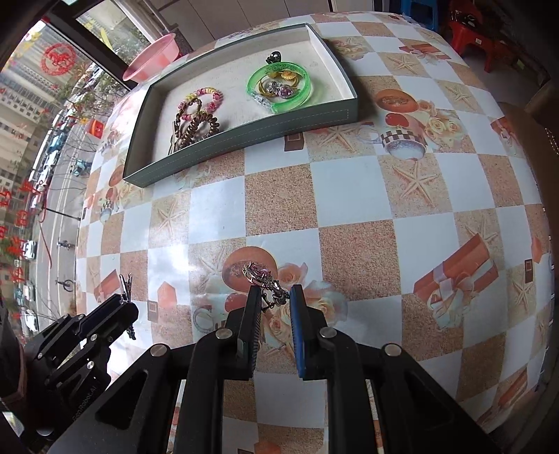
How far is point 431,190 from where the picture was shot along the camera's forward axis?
0.511 feet

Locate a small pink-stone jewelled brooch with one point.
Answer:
[262,279]

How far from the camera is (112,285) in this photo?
24.5 cm

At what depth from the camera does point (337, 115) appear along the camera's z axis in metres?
0.176

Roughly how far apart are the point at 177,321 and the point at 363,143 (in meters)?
0.265

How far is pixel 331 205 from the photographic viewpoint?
0.181 metres

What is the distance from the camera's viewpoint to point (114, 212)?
27.1 cm

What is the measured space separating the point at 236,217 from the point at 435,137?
22.9cm

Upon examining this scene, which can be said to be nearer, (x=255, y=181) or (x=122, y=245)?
(x=255, y=181)

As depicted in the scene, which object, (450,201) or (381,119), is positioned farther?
(381,119)

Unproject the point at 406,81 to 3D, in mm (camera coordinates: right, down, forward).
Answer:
(169, -199, 178)

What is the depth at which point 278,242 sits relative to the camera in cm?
18.8

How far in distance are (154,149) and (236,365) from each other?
0.310 metres

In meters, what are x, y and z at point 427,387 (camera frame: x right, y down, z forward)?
(0.051, 0.049, 0.044)

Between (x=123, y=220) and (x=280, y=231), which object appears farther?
(x=123, y=220)

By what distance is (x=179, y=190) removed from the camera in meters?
0.233

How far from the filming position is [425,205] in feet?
0.512

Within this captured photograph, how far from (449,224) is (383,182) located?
75 millimetres
